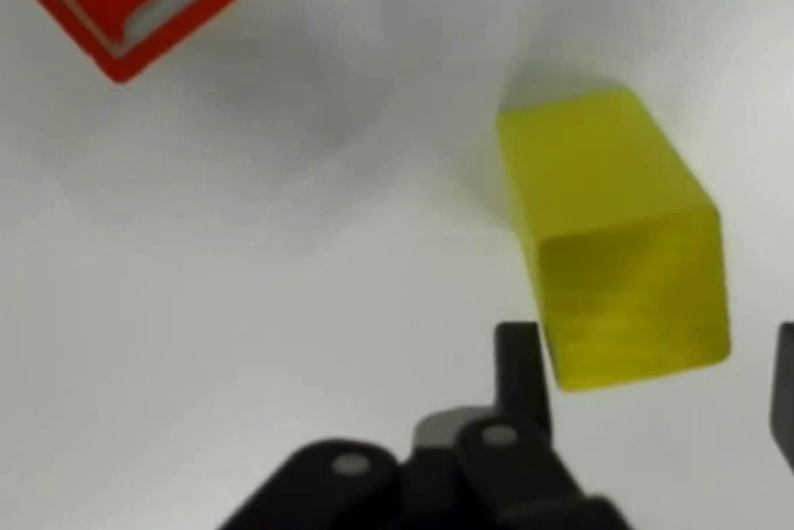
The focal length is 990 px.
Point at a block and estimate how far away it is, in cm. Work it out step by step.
Pixel: (617, 222)
Endpoints: (525, 256), (718, 214)
Apparent span = √((718 - 525)² + (256 - 214)²) = 198 px
Physical span ≈ 2.9 cm
Depth = focal length × physical span / apparent span = 990 × 2.9 / 198 = 14.5 cm
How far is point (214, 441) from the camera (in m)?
0.225
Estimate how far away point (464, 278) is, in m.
0.210
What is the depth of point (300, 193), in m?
0.198
